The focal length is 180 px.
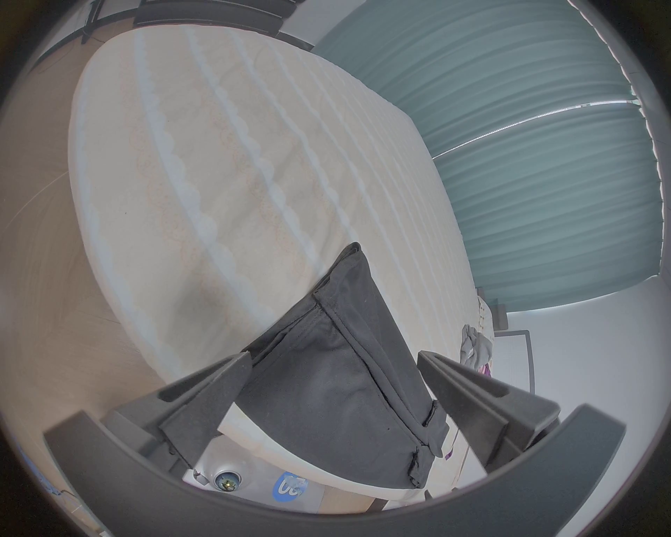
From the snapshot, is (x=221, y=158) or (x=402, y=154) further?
(x=402, y=154)

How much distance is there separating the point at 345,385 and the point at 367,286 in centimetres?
12.0

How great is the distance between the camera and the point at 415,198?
46.7 centimetres

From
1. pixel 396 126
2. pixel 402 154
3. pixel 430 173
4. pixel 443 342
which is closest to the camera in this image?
pixel 443 342

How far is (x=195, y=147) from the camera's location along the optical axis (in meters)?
0.11

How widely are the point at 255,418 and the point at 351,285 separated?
163 mm

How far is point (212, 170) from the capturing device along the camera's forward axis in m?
0.12

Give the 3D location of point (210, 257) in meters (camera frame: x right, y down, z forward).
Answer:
(-0.092, -0.008, 0.119)

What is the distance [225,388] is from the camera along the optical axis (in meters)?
0.07

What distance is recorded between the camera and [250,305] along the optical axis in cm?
13.4

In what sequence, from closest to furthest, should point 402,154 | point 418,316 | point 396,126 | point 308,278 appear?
point 308,278 < point 418,316 < point 402,154 < point 396,126

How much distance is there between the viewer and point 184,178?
107 mm

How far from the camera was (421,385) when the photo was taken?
0.30 metres

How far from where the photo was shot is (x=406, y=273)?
1.097 ft

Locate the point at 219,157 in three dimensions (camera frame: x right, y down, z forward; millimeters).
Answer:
(-102, -98, 128)

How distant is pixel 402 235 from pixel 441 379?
31.7cm

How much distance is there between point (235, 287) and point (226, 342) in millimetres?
42

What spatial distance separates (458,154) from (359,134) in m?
1.40

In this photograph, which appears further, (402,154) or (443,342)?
(402,154)

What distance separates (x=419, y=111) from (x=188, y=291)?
1.82 meters

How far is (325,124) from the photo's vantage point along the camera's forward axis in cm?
24.8

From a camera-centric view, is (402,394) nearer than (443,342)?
Yes

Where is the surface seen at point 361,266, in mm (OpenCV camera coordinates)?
(34, -3, 226)
